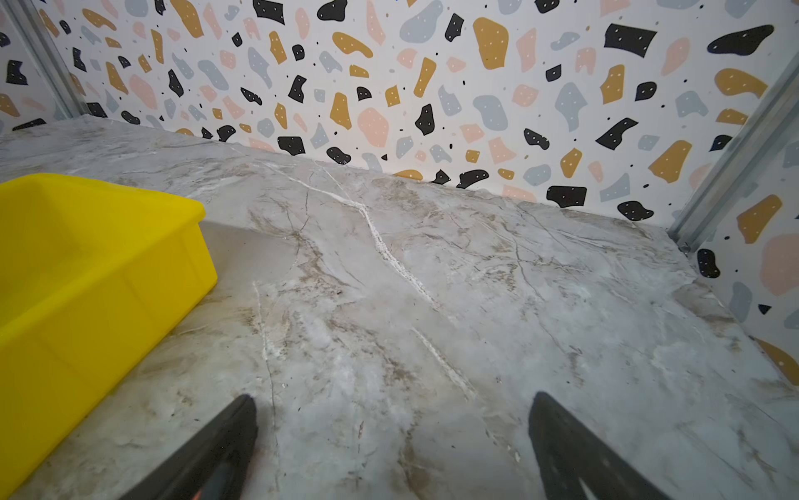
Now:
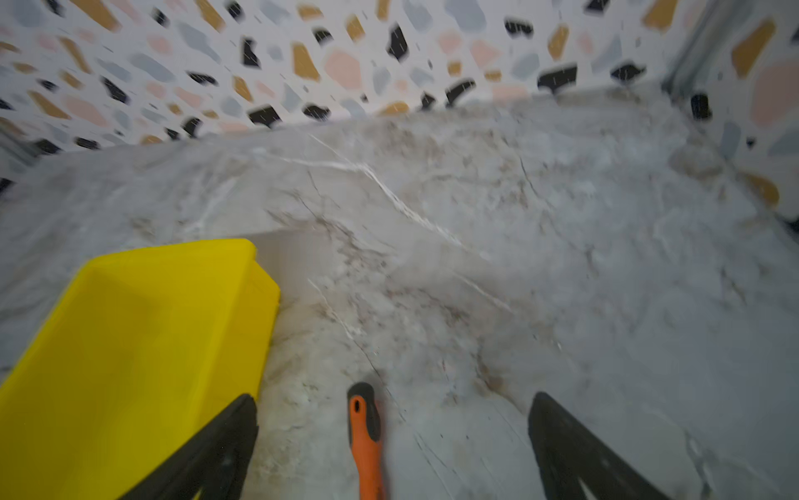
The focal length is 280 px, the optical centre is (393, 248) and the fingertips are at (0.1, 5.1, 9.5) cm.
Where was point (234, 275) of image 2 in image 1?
[164, 228]
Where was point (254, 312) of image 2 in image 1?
[168, 280]
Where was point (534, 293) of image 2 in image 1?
[501, 379]
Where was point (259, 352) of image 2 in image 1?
[151, 335]
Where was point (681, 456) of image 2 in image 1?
out of view
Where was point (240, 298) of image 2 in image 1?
[157, 249]
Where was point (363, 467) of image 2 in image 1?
out of view
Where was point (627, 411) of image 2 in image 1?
out of view
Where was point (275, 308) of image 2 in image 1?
[200, 297]
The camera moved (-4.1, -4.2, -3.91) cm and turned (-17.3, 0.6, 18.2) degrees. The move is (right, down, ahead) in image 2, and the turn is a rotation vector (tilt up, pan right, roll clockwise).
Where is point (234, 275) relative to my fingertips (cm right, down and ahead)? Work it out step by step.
In image 1: (164, 228)
Lens distortion: small
Corrected for the turn = (164, 228) rotated by (17.3, -0.6, -18.2) degrees = (144, 218)
Disparity in x = 144 - 234 = -90 px
Pixels from centre = 144 - 393 = -249 px
Depth = (focal length * move right - pixels from centre * move ahead) / disparity = (280 * (-4.1) - (-249) * (-3.91)) / (-90) = (-1148 - 973.59) / (-90) = -2121.59 / (-90) = 23.6 cm
Right of the camera ~ -13.4 cm
Down from the camera ~ 2.1 cm
Offset = (right, down, depth) - fingertips = (-13.4, 2.1, 23.6) - (0.1, 5.1, 9.5) = (-13.5, -3.0, 14.1) cm
Between the fingers? no
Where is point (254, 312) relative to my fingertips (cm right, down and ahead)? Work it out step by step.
In image 1: (168, 280)
Lens distortion: small
Corrected for the turn = (168, 280) rotated by (17.3, -0.6, -18.2) degrees = (177, 265)
Disparity in x = 177 - 254 = -77 px
Pixels from centre = 177 - 393 = -216 px
Depth = (focal length * move right - pixels from centre * move ahead) / disparity = (280 * (-4.1) - (-216) * (-3.91)) / (-77) = (-1148 - 844.56) / (-77) = -1992.56 / (-77) = 25.9 cm
Right of the camera ~ -12.9 cm
Down from the camera ~ 5.6 cm
Offset = (right, down, depth) - fingertips = (-12.9, 5.6, 25.9) - (0.1, 5.1, 9.5) = (-13.0, 0.5, 16.4) cm
Between the fingers? no
